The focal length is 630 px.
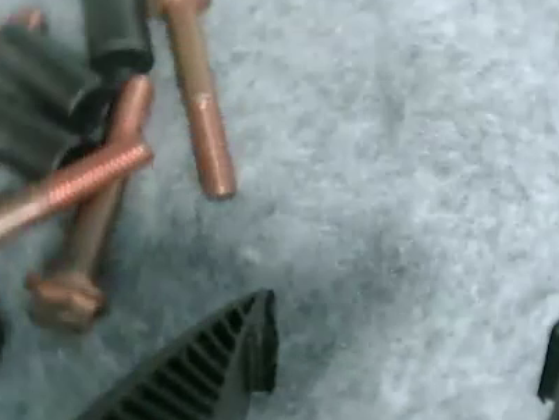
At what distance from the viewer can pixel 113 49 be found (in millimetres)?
176

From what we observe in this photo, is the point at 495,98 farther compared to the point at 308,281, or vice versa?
the point at 495,98

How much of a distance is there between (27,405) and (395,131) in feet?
0.389

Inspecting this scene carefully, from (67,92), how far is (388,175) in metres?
0.090

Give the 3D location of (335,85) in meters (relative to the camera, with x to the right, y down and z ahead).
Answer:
(0.017, -0.037, 0.187)

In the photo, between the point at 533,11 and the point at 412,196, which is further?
the point at 533,11

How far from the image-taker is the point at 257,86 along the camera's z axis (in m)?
0.186

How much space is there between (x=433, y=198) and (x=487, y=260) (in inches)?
0.89

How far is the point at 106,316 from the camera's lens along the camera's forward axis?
161 mm

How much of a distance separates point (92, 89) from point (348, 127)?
7.1 cm

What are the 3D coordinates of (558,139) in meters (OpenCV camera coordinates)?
(0.083, -0.021, 0.181)

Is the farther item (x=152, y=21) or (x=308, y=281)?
(x=152, y=21)

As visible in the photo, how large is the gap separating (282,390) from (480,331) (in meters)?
0.053

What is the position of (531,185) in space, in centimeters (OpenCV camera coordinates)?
(7.2, -0.7, 17.6)

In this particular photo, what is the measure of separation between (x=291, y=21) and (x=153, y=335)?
103mm

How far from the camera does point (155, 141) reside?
179 mm

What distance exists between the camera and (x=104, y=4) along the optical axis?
7.12 inches

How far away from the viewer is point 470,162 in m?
0.178

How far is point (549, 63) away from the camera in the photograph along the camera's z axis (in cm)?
19.1

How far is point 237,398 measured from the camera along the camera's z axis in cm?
10.9

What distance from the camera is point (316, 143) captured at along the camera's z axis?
179mm
